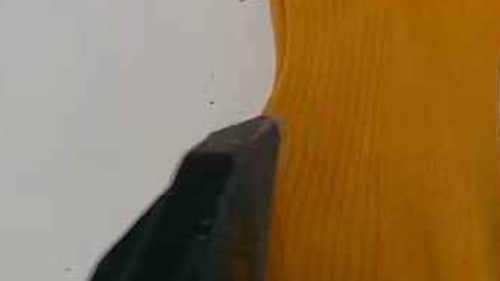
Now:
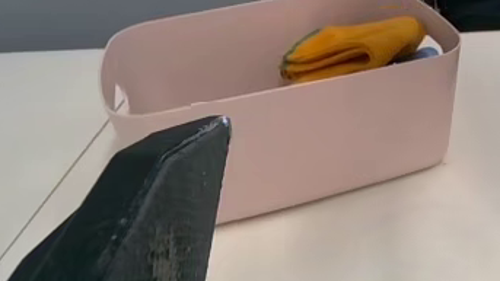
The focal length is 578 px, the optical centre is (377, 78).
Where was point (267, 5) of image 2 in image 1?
out of view
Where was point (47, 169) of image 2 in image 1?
out of view
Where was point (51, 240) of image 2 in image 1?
on the gripper
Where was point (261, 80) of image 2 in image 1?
out of view
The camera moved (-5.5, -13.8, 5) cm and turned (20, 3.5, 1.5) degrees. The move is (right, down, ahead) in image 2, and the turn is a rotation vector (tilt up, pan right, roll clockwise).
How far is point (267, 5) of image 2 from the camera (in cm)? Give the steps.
Same point in image 1: out of view, so can't triangulate
Estimated depth ≈ 47.7 cm
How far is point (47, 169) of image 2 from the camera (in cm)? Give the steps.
Same point in image 1: out of view, so can't triangulate
Estimated depth ≈ 43.7 cm
